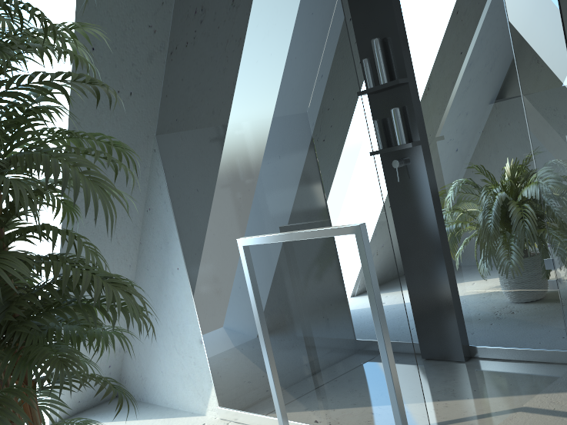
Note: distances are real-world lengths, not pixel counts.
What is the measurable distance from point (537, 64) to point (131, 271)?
2126 mm

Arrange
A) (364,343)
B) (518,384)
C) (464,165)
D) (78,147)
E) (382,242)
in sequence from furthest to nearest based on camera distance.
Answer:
(464,165), (518,384), (364,343), (382,242), (78,147)

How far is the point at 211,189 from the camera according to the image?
9.44 feet

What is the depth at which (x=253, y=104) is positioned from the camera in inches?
102

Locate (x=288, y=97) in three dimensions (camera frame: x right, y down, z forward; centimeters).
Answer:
(2, -41, 245)

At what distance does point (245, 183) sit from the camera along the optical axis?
2.72 m

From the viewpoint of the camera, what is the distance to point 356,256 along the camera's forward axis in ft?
7.76

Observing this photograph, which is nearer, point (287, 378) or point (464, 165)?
point (287, 378)

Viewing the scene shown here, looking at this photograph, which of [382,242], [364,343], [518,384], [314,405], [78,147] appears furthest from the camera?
[518,384]

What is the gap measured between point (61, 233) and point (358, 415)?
139cm

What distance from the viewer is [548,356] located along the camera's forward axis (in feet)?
9.94

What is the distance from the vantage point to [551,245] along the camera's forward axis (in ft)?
9.47

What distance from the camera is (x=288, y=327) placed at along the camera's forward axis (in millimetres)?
2703

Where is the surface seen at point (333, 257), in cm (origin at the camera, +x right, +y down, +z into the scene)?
(18, 16, 244)

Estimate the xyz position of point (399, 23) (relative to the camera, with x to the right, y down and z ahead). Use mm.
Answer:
(533, -870, 3202)

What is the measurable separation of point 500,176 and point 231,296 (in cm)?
128

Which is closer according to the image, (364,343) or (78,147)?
(78,147)

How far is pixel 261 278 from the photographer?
276 cm

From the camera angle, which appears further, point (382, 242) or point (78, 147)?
point (382, 242)

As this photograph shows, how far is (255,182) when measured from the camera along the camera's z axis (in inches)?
105

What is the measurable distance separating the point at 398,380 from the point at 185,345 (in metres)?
1.29

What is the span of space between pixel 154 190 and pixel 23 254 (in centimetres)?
178

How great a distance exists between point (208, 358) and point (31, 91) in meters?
1.75
